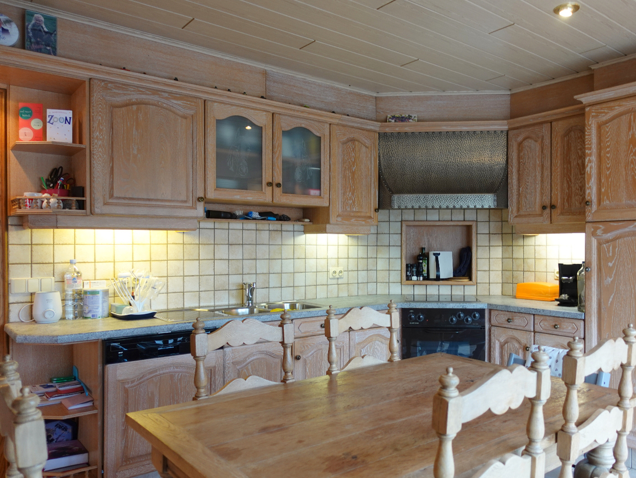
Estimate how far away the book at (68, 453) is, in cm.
255.1
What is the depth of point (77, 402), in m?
2.530
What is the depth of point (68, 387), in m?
2.667
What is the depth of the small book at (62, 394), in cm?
267.0
